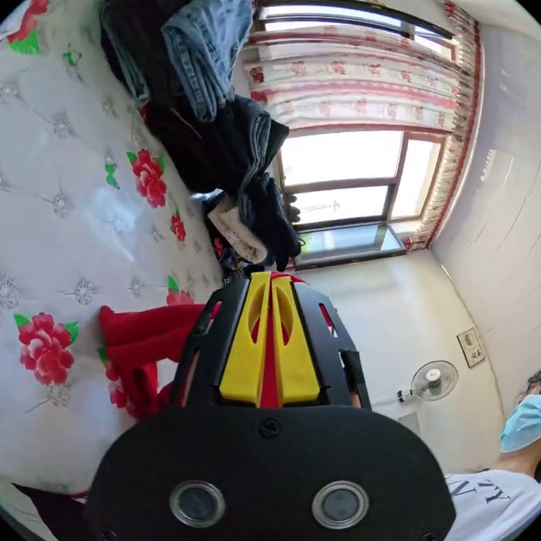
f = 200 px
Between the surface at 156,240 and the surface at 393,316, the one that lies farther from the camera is the surface at 393,316.
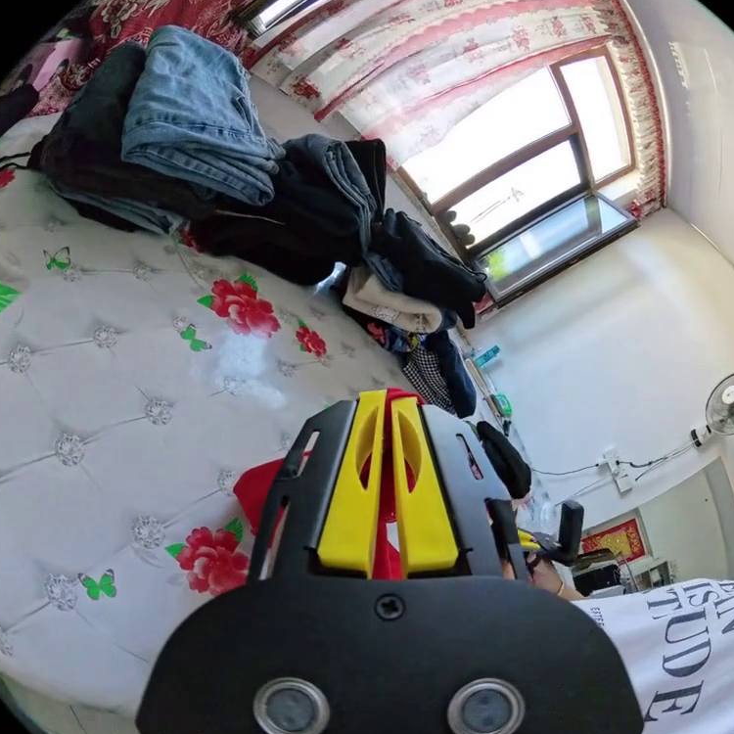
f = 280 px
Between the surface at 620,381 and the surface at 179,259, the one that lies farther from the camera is the surface at 620,381.
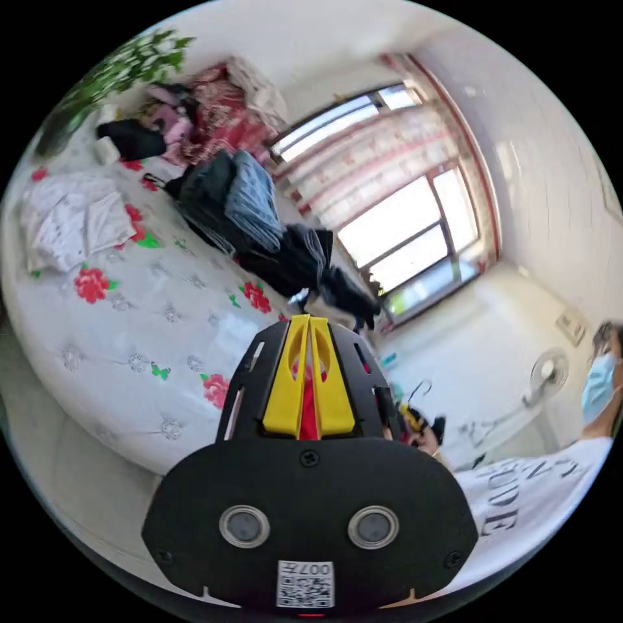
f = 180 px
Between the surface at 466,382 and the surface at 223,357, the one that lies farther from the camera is the surface at 466,382.
